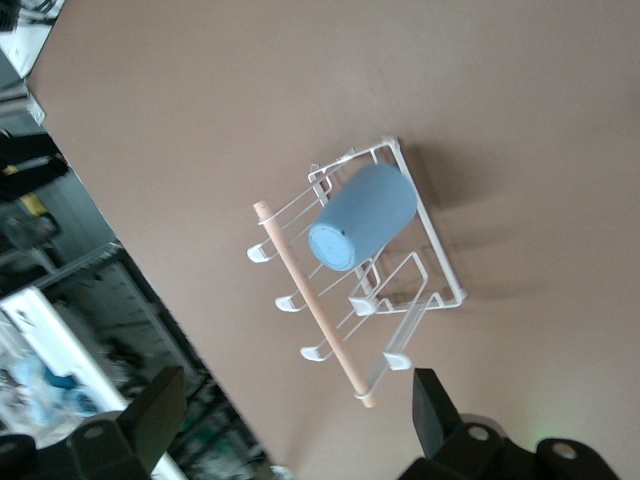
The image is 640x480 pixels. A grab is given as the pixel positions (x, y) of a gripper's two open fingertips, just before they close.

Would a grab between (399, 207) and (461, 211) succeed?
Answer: No

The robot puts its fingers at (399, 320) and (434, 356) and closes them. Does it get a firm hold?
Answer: Yes

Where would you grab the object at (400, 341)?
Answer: [[379, 339], [429, 355]]

